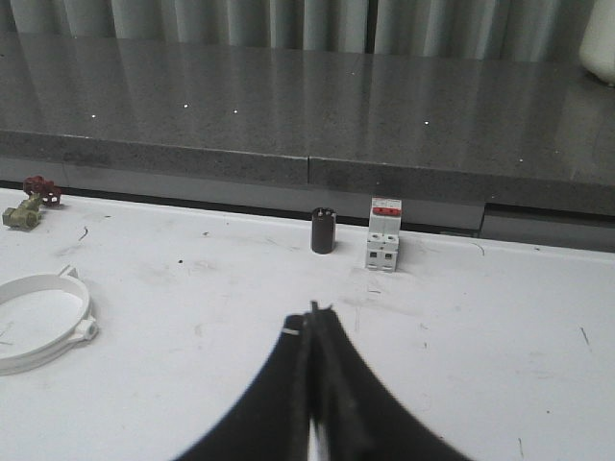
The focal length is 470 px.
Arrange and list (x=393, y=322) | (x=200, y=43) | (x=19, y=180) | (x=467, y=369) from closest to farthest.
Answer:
1. (x=467, y=369)
2. (x=393, y=322)
3. (x=19, y=180)
4. (x=200, y=43)

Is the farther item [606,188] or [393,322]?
[606,188]

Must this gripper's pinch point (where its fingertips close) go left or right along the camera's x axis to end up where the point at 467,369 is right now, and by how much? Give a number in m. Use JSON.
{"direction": "right", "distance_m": 0.146}

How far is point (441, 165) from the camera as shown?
0.582 metres

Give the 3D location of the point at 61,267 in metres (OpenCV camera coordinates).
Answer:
(-0.284, 0.056, 0.556)

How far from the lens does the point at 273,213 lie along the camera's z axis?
2.173 feet

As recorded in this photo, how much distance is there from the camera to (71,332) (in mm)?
448

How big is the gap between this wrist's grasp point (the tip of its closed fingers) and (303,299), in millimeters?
402

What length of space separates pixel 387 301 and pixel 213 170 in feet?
0.947

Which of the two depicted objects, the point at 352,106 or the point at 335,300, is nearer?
the point at 335,300

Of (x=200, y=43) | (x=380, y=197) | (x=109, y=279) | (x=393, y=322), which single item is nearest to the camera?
(x=393, y=322)

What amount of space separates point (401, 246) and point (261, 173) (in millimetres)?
204

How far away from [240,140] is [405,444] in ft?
1.987

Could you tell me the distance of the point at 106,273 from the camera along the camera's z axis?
54.9 centimetres

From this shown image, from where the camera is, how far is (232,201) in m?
0.666

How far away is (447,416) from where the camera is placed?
15.43 inches

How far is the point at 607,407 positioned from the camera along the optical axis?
0.401 metres

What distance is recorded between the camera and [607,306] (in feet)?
1.674

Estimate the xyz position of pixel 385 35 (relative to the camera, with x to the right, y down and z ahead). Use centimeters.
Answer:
(19.3, -43.7, 112.8)

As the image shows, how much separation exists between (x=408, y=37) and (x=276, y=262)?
80.5 centimetres

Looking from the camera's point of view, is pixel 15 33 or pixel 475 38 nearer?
pixel 475 38

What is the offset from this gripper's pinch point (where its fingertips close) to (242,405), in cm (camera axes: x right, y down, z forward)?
(-1.3, -0.2, -4.1)

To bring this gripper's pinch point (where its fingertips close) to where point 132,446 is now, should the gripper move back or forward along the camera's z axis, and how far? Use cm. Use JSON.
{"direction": "forward", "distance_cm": 25.0}

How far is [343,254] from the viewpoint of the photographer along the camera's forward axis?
0.586 meters

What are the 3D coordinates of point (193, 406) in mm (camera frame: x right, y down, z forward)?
(-92, 156, 397)

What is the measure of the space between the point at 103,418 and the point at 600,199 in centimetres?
56.2

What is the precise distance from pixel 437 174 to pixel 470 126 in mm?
172
